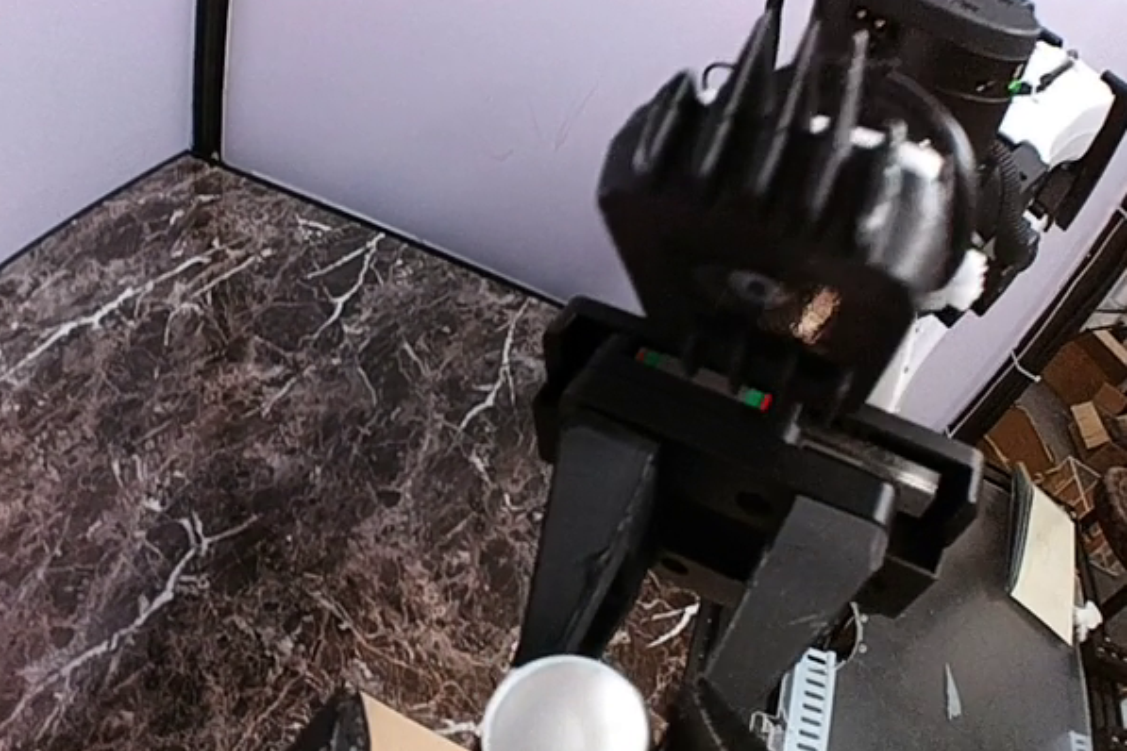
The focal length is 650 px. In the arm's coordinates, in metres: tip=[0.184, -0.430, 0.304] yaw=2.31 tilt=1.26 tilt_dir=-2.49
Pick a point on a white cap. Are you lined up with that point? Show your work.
White cap: pixel (567, 717)
Going straight down, the gripper lands at: (522, 713)
Error right in the image ≈ 0.001 m
Error up in the image ≈ -0.006 m
Image right, in the arm's axes = (cos(yaw), sin(yaw)) = (cos(2.31), sin(2.31)) = (-0.674, 0.739)
Image up, in the arm's axes = (-sin(yaw), cos(yaw)) = (-0.739, -0.674)
Move = error right × image right + error up × image up = 0.001 × (-0.674, 0.739) + (-0.006) × (-0.739, -0.674) = (0.004, 0.005) m
Goal = tip + move = (0.184, -0.430) + (0.004, 0.005) = (0.188, -0.425) m
Distance to move = √(0.004² + 0.005²) = 0.006 m
Lined up (within 0.02 m)? 0.006 < 0.02, so yes
